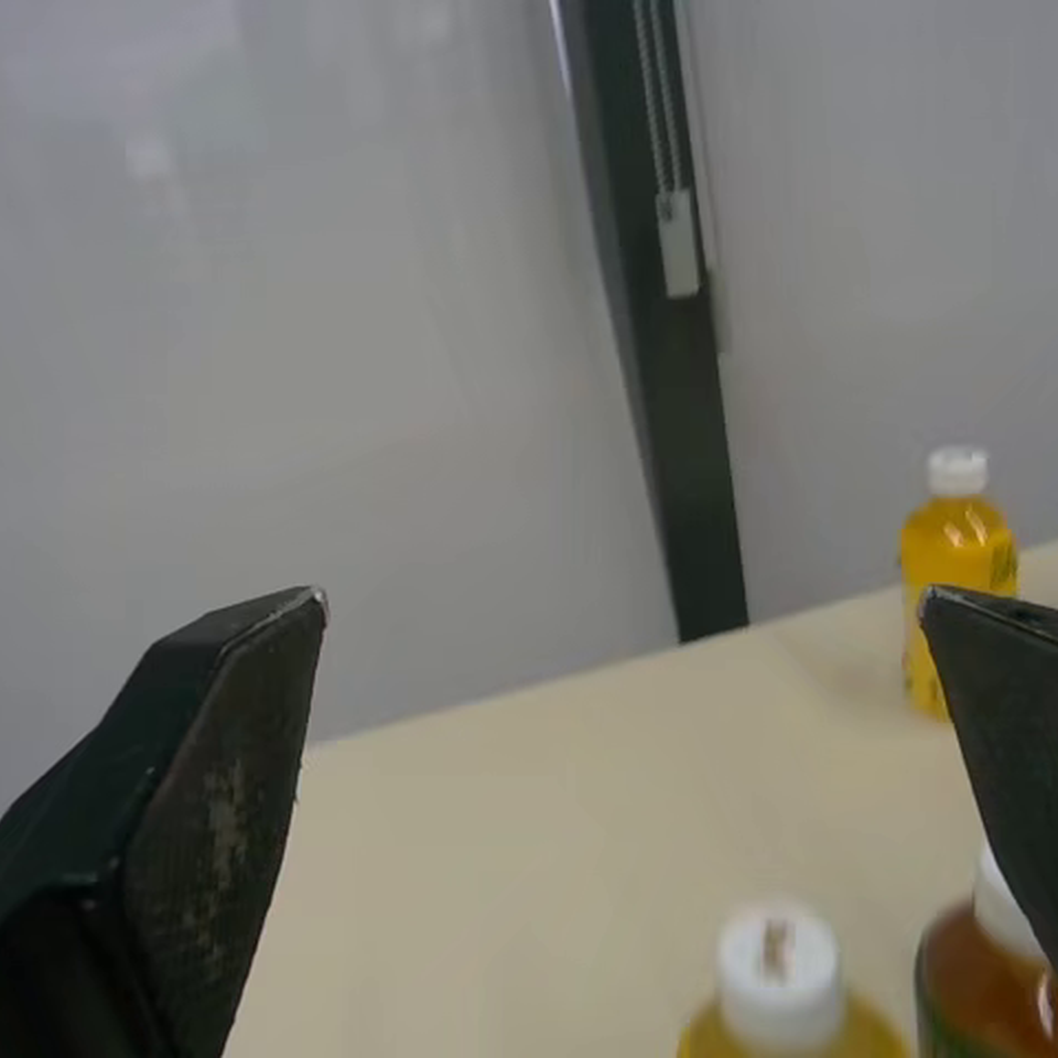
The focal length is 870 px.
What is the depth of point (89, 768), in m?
0.062
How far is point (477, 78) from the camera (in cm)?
64.4
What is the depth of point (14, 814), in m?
0.060
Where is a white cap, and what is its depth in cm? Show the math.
Pixel: (776, 957)
Edge pixels: (717, 985), (841, 967)
Span in the image = √((841 − 717)² + (985 − 967)²) = 125 px
Real span ≈ 2.8 cm
Distance = focal length × real span ÷ span in the image = 870 × 2.8 ÷ 125 = 19.5 cm
